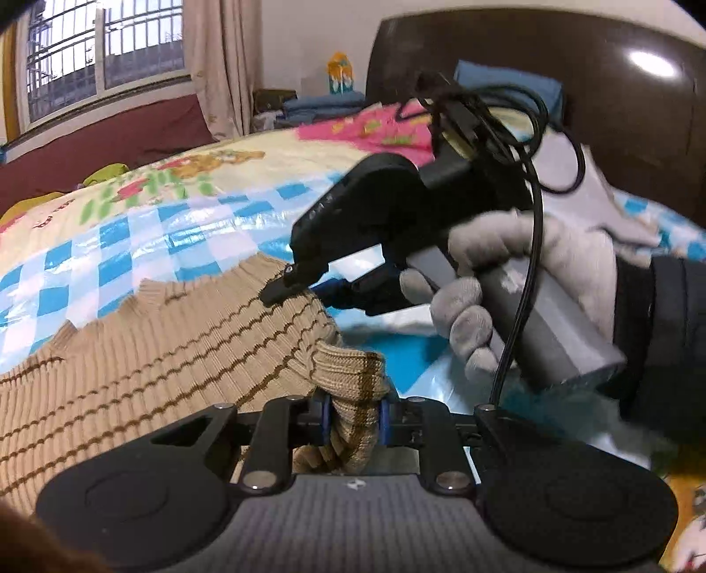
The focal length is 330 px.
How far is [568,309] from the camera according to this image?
0.418 ft

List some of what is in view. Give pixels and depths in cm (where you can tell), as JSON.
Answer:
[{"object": "cable", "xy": [535, 249]}, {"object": "blue-and-white checked bed cover", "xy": [110, 265], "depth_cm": 36.6}, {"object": "dark headboard", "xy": [574, 79], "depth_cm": 67.9}, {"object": "small tan ribbed sweater", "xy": [146, 353], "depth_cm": 23.0}]

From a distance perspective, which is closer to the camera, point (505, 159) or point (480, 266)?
point (505, 159)

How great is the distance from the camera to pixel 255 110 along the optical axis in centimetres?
169.8

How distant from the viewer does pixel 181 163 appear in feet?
2.70

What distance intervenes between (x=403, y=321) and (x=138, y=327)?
0.24 metres

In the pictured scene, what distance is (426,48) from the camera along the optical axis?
101.2 cm

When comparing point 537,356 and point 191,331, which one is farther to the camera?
point 191,331

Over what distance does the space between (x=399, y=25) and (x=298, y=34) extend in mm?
971

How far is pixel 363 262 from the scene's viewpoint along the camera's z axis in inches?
14.23

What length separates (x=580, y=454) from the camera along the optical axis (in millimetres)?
59

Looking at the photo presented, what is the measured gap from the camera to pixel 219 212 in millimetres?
456

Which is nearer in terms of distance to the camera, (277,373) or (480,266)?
(480,266)

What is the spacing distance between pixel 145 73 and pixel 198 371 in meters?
2.31

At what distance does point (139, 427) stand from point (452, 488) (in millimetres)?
196

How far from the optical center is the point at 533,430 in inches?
2.98

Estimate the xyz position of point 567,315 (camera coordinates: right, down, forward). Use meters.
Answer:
(0.094, 0.004, 0.126)

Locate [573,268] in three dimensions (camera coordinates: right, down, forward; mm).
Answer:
(107, -19, 135)
